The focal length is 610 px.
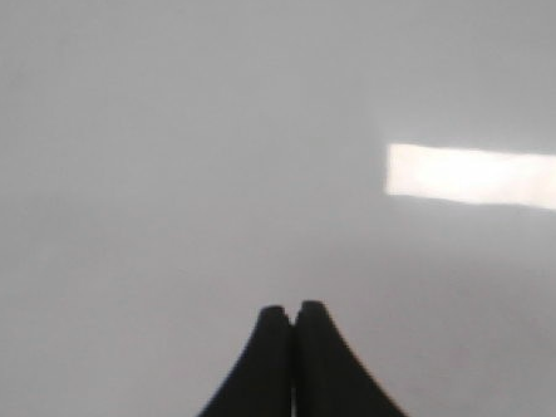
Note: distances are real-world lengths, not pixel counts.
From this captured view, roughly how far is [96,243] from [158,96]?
0.071m

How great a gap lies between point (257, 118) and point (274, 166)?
2.4 cm

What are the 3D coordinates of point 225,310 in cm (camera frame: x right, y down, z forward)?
(-2.0, 3.8, 23.2)

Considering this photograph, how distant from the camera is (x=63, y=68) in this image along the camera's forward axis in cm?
29.6

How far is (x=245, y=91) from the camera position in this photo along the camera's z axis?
10.48 inches

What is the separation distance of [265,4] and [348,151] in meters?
0.086

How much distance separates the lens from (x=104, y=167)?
0.892 ft

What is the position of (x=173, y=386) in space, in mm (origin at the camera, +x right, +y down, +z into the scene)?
(-38, 64, 227)

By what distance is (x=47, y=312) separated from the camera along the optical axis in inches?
9.94

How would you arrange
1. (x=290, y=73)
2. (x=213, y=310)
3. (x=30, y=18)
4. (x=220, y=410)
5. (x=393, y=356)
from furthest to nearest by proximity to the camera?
(x=30, y=18) > (x=290, y=73) > (x=213, y=310) > (x=393, y=356) > (x=220, y=410)

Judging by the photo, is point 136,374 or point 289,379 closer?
point 289,379

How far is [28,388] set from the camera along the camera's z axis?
0.797ft

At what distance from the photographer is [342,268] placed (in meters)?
0.225

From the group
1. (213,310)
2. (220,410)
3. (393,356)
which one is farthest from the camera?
(213,310)

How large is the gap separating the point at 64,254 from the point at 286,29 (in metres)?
0.136

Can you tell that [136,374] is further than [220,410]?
Yes

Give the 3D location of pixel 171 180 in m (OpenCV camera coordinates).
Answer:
(-0.045, -0.012, 0.261)

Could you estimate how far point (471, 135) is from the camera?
0.231 metres

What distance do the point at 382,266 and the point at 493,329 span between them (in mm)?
42

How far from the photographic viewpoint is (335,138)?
247mm

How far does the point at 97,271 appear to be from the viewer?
254 millimetres

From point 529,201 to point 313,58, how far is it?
108 mm

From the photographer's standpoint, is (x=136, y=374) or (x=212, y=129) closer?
(x=136, y=374)
